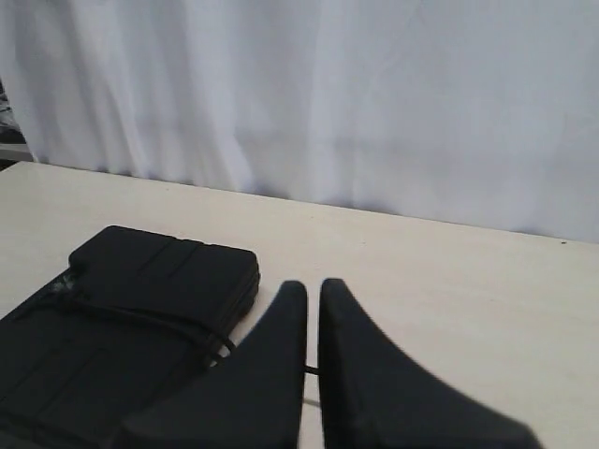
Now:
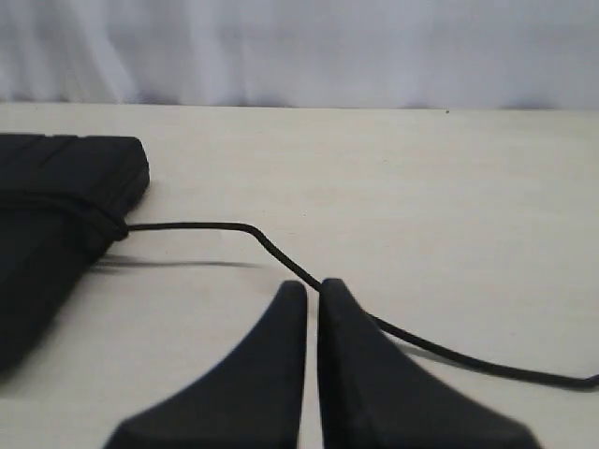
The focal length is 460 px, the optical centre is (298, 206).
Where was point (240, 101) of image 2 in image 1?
[347, 202]
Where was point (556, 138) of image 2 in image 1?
out of view
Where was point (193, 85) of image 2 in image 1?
[304, 182]
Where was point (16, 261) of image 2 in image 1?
[147, 391]
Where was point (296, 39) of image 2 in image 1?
[408, 154]
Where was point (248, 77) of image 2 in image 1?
[357, 181]
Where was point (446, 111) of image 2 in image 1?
[562, 242]
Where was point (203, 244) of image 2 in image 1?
hidden
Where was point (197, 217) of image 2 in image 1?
hidden
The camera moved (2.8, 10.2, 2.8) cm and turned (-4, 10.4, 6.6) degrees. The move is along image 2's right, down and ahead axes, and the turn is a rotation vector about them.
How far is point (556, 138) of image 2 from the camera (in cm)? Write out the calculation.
In image 1: out of view, so can't triangulate
Depth by eye ≈ 60.6 cm
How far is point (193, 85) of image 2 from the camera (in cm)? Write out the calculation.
In image 1: (304, 182)
Lens distortion: small
Without the rotation = (304, 182) rotated by (4, -10.4, -6.6) degrees = (215, 153)
Parallax in y = 153 − 85 = 68 px
Pixels from centre = 153 − 206 = -53 px
Depth = (focal length × move down − pixels from centre × move ahead) ÷ parallax = (460 × 10.2 − (-53) × 2.8) ÷ 68 = (4692 − (-148.4)) ÷ 68 = 4840.4 ÷ 68 = 71.2 cm
